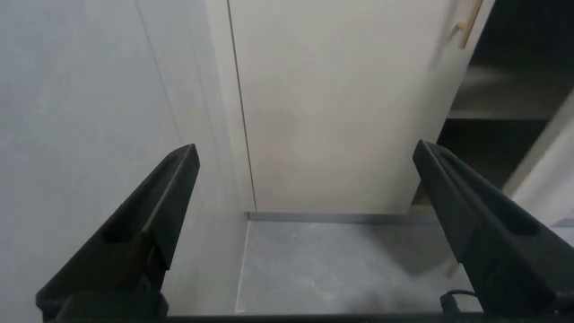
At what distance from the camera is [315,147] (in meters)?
0.609

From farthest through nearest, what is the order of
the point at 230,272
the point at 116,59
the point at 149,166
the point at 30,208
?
1. the point at 230,272
2. the point at 149,166
3. the point at 116,59
4. the point at 30,208

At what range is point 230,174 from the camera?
57.9 cm

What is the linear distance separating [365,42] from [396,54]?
5.8cm

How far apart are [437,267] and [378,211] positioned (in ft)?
0.715

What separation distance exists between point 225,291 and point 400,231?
1.721 ft

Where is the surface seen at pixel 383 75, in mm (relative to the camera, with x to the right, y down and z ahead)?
(164, -152, 495)

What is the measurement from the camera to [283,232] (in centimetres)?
83.4

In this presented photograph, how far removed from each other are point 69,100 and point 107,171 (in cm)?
5.4

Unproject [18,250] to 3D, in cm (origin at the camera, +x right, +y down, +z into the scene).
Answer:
(-13.2, 4.2, 14.2)

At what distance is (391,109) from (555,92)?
40.2cm

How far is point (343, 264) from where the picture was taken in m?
0.770

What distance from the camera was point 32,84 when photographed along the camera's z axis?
0.139 meters

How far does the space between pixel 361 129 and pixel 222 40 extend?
0.303m

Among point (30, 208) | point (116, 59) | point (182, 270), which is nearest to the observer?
point (30, 208)

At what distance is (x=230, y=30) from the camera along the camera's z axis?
0.438 meters

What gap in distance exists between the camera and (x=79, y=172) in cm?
17.3

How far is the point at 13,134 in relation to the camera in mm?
131

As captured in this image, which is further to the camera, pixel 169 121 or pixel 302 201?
pixel 302 201

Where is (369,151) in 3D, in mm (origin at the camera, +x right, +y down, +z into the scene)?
(175, -29, 616)

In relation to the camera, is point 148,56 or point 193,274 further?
point 193,274

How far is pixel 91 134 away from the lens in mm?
180

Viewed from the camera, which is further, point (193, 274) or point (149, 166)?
point (193, 274)
